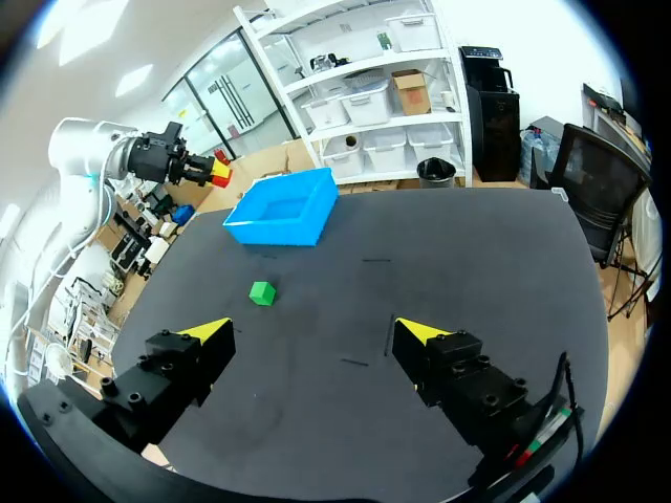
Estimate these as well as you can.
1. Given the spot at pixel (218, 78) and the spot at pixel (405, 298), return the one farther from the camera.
spot at pixel (218, 78)
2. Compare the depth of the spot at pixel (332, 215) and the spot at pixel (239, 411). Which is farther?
spot at pixel (332, 215)
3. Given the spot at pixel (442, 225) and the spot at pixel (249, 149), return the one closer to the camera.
spot at pixel (442, 225)
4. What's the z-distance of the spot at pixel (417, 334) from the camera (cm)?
8.4
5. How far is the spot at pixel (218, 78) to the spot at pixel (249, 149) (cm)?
156.3
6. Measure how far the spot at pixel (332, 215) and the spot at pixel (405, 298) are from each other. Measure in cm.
24.0
